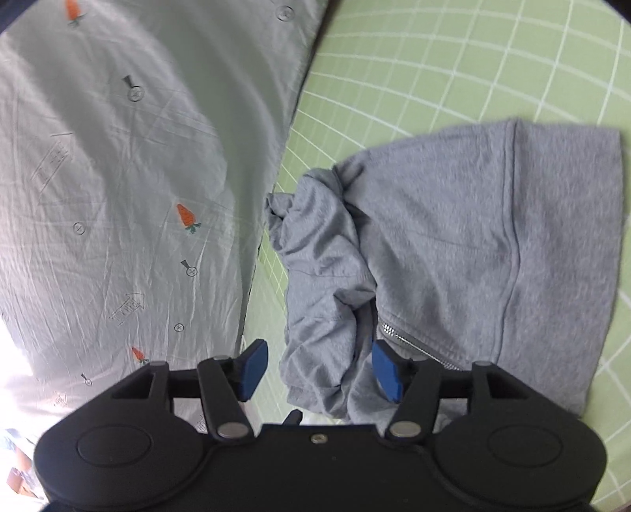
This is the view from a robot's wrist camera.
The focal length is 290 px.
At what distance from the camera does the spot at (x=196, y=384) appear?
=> 83 mm from the camera.
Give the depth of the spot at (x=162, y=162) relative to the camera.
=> About 459 mm.
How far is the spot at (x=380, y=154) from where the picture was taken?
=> That's 282 mm.
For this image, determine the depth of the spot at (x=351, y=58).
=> That's 323 mm.
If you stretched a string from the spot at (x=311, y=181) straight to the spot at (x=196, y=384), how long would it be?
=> ~331 mm
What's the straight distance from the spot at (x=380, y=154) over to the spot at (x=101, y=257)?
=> About 599 mm, straight-line.
